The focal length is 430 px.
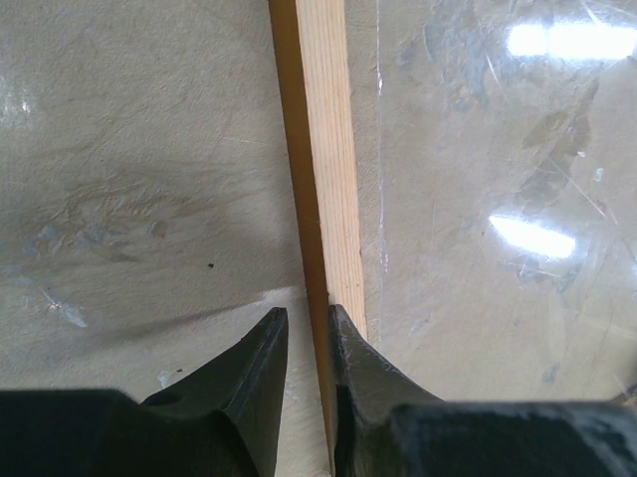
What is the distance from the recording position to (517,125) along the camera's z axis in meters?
0.19

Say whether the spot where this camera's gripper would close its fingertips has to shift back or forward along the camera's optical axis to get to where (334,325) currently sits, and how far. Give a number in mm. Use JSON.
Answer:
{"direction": "back", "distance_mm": 27}

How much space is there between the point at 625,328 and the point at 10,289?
0.36m

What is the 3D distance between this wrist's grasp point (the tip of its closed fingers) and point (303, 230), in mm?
30

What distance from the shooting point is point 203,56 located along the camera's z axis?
0.12 metres

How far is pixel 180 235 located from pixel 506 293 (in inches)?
6.65

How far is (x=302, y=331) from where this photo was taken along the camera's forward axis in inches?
6.79

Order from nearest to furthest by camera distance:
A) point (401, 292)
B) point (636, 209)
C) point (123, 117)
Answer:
1. point (123, 117)
2. point (401, 292)
3. point (636, 209)

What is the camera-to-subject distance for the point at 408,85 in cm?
15.7

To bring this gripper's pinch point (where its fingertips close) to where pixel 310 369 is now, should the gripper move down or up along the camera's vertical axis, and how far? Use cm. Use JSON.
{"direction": "down", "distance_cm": 2.9}

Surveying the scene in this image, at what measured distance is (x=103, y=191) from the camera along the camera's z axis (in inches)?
4.93

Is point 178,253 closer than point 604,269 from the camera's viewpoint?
Yes

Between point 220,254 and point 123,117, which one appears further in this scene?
point 220,254

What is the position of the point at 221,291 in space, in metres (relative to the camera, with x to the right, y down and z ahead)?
(-0.034, 0.019, 0.151)

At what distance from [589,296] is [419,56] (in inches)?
7.80

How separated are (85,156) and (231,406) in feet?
0.29

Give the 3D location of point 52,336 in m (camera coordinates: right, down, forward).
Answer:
(-0.082, 0.030, 0.132)

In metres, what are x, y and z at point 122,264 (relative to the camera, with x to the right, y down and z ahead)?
(-0.061, 0.008, 0.134)

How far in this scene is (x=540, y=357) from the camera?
0.847 feet

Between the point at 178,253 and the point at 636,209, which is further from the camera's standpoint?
the point at 636,209

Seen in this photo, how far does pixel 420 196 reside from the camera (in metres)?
0.18

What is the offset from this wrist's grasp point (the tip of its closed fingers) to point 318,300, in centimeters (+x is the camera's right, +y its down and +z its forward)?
(0.4, -0.3, 1.6)

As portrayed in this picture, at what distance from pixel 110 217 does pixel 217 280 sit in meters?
0.04

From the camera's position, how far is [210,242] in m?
0.14

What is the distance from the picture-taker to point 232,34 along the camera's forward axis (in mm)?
127

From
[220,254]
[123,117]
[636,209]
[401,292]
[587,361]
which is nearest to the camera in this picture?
[123,117]

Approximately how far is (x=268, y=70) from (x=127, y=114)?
0.144 ft
